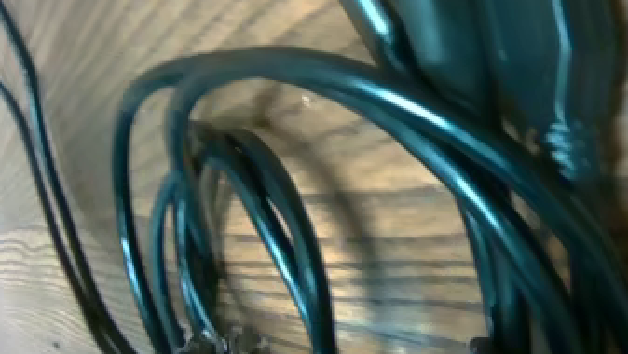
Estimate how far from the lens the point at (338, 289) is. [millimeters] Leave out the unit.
141

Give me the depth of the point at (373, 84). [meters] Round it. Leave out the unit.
0.09

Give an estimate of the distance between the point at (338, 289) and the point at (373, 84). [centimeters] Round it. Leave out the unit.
7

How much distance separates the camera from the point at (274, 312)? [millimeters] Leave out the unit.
166

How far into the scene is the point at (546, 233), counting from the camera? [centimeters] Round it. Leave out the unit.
9

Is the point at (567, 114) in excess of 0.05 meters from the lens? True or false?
True.

